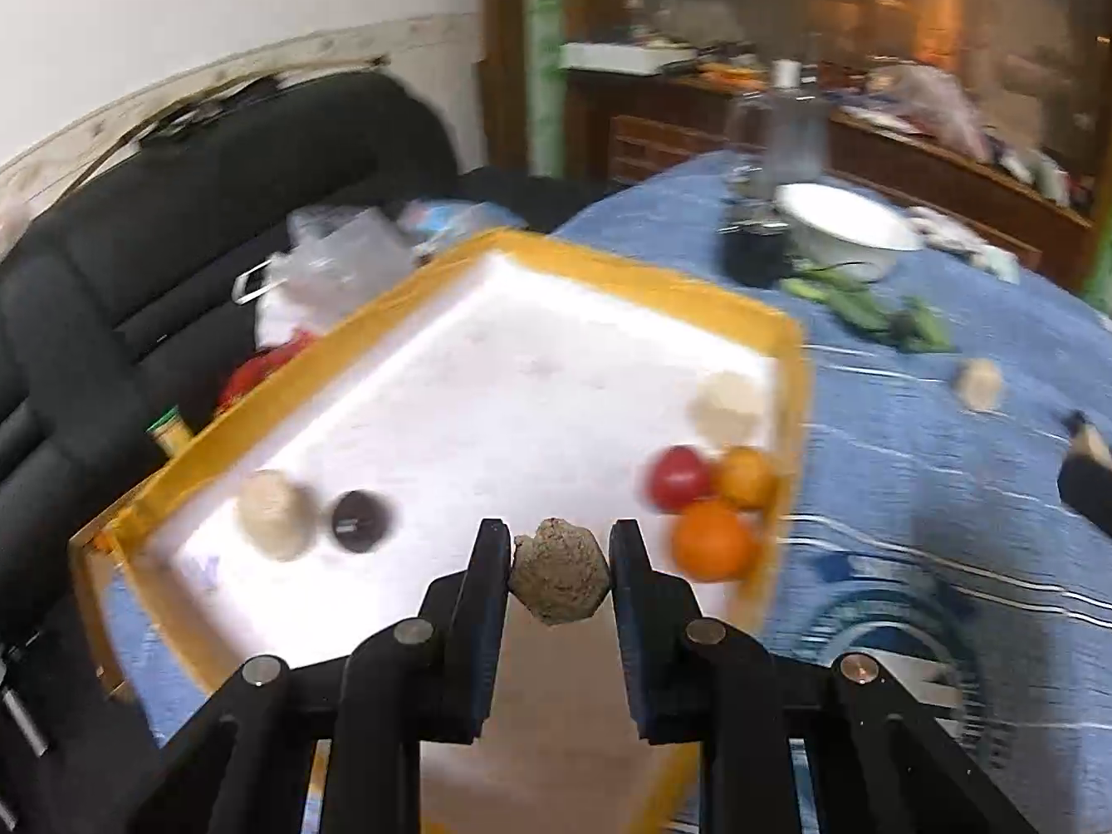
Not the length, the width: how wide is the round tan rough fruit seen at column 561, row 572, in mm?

Around 21 mm across.

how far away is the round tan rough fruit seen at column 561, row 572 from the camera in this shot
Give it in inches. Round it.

4 in or so.

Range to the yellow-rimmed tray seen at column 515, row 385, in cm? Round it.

Depth: 28 cm.

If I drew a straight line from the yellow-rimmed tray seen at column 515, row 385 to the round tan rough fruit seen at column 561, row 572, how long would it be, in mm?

Straight line: 179 mm.

